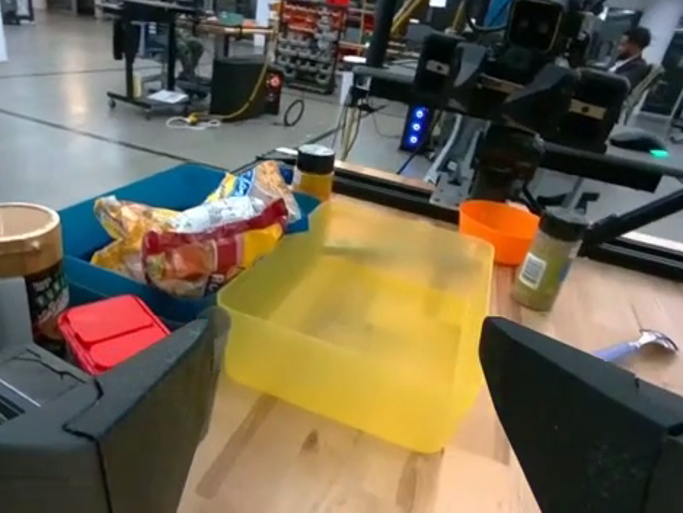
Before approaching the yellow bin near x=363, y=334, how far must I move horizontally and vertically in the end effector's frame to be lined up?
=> right: 4.1 cm / down: 15.8 cm
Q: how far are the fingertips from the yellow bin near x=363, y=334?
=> 32.5 cm
